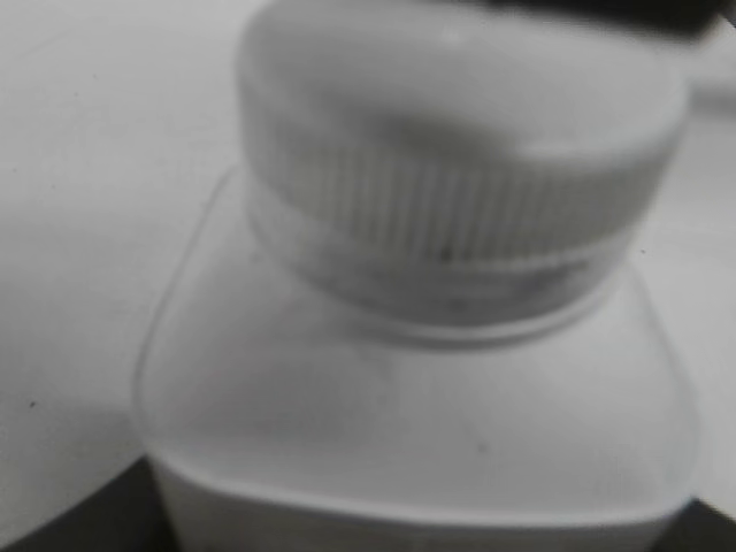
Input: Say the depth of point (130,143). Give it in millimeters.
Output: The distance from the camera to point (130,143) is 243 millimeters.
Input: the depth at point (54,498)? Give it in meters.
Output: Point (54,498) is at a depth of 0.14 meters.
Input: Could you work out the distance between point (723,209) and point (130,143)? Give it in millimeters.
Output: distance from point (723,209) to point (130,143) is roughly 249 millimeters
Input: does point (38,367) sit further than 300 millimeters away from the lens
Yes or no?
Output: No
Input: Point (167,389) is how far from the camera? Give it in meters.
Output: From where the picture was taken, point (167,389) is about 0.16 meters away.
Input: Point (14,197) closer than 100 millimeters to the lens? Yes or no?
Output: No
